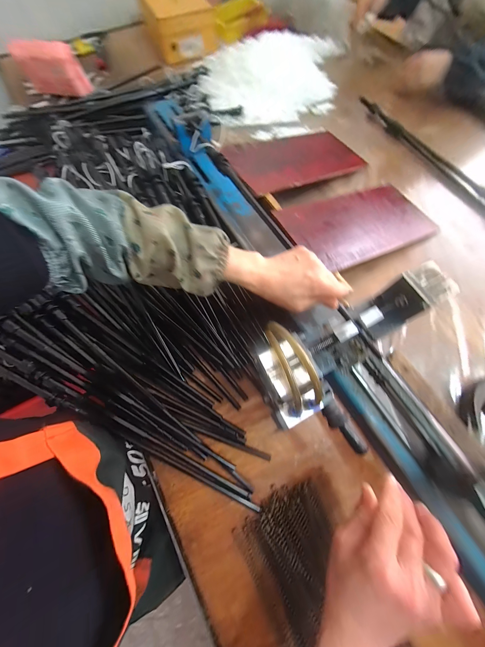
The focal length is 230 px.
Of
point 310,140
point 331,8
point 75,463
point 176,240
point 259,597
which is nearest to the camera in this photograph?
point 75,463

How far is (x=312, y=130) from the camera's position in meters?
0.642

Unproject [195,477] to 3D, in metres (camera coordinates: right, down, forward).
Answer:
(-0.072, 0.237, 0.352)

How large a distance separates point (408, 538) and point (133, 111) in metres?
1.020

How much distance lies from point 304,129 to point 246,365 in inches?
27.06

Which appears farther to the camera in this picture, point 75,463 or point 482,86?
point 482,86

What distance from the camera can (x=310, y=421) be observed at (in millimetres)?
374

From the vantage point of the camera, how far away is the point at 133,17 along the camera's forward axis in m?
0.964

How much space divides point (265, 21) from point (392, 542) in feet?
4.736

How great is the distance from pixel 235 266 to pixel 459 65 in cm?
93.6

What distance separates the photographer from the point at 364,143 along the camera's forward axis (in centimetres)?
68.0

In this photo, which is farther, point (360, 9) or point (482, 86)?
point (360, 9)

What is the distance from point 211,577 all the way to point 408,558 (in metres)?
0.263

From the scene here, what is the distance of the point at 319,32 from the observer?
855 millimetres

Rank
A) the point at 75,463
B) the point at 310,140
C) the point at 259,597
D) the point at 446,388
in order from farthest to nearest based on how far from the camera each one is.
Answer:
the point at 310,140, the point at 446,388, the point at 259,597, the point at 75,463

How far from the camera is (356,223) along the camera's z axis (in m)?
0.477

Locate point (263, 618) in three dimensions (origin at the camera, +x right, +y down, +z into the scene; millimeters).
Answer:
(26, 370, 288)

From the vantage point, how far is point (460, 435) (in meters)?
0.345

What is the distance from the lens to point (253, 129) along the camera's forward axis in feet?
2.167

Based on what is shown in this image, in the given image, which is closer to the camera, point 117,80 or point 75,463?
point 75,463

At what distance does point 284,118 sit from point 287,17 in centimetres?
53.3

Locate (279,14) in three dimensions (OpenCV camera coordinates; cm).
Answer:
(13.5, -112.3, 83.2)

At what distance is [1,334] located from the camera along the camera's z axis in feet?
1.200
